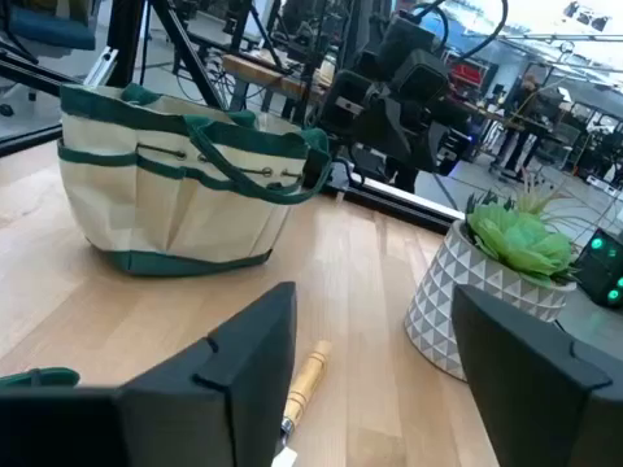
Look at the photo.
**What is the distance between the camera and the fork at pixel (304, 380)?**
I'd estimate 12.7 inches.

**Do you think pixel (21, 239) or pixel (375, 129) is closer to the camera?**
Pixel (21, 239), it seems.

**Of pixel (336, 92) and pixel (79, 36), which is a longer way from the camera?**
Pixel (79, 36) is the farther one.

